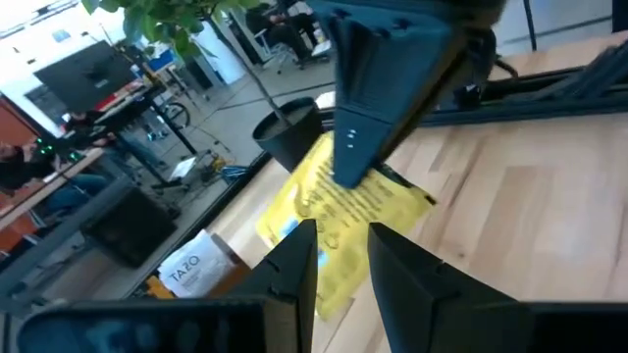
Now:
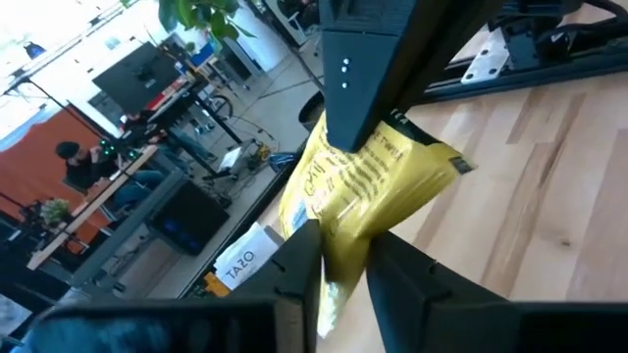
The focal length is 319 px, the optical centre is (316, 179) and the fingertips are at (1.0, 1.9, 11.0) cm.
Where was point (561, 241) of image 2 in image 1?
[458, 253]
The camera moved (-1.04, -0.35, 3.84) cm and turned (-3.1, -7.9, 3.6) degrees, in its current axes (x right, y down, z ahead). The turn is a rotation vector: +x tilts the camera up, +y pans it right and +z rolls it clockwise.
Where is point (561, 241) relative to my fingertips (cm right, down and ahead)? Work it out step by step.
Same point in image 1: (458, 253)
Lens distortion: small
Without the rotation = (458, 253) rotated by (3.1, 7.9, -3.6) degrees = (517, 229)
Shift in x = 517 − 561 = -44 px
Pixels from centre = 517 − 316 = 201 px
Depth = (focal length × move right − pixels from centre × move ahead) ÷ shift = (319 × (-1.04) − 201 × 3.84) ÷ (-44) = (-331.76 − 771.84) ÷ (-44) = -1103.6 ÷ (-44) = 25.1 cm
Right of the camera ≈ 19.6 cm
Down from the camera ≈ 5.0 cm
Offset = (right, down, depth) − fingertips = (19.6, 5.0, 25.1) − (1.0, 1.9, 11.0) = (18.6, 3.1, 14.1) cm
Is that point where the fingertips would close? no
